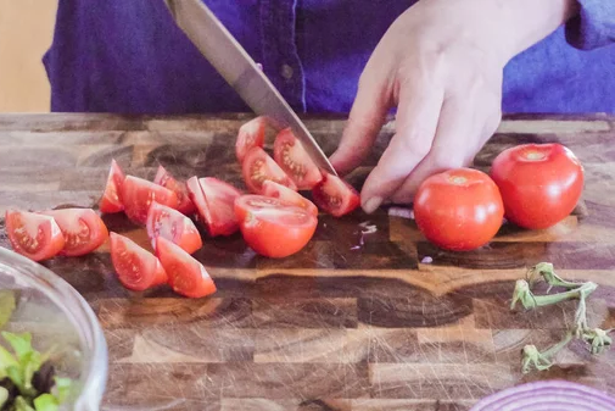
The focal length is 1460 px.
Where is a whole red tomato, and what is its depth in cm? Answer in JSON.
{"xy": [538, 183], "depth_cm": 96.9}
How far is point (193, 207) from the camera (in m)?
1.010
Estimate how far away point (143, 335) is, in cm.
90.8
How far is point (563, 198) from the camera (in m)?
0.967
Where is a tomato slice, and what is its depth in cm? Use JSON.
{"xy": [274, 226], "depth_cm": 94.5}
